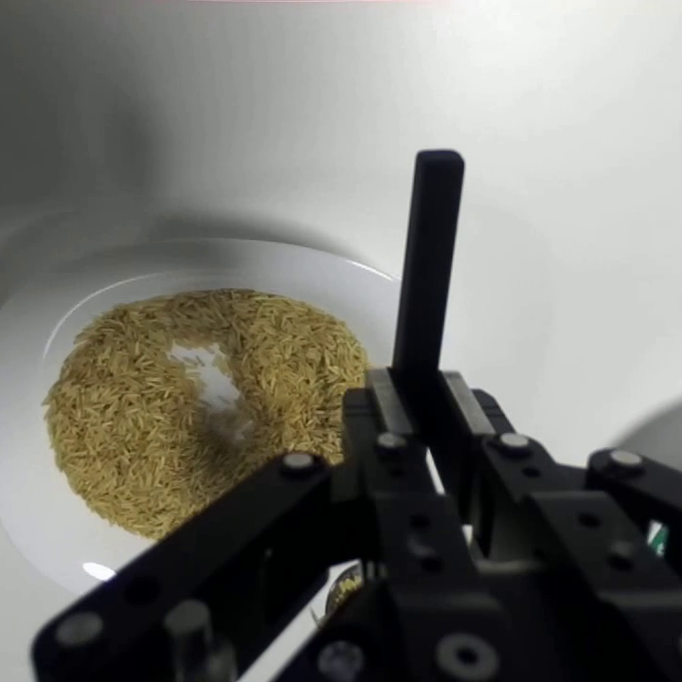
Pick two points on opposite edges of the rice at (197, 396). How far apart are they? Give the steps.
Real span ≈ 15.4 cm
Edge pixels: (54, 458), (351, 330)
Span in pixels = √((351 - 54)² + (458 - 330)²) = 323 px
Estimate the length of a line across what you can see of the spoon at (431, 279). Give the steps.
Real span ≈ 1.1 cm
Edge pixels: (403, 276), (449, 281)
Span in pixels = √((449 - 403)² + (281 - 276)²) = 46 px
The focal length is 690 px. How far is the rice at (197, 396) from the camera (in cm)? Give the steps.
Distance = focal length × real span / span in pixels = 690 × 15.4 / 323 = 32.9 cm
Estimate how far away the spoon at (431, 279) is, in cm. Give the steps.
Distance = focal length × real span / span in pixels = 690 × 1.1 / 46 = 16.5 cm
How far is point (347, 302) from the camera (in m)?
0.311
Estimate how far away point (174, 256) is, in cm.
28.2
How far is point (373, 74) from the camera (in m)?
0.275
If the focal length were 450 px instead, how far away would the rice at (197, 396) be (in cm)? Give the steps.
Distance = focal length × real span / span in pixels = 450 × 15.4 / 323 = 21.5 cm
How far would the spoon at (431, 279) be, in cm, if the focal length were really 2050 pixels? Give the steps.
Distance = focal length × real span / span in pixels = 2050 × 1.1 / 46 = 49.0 cm
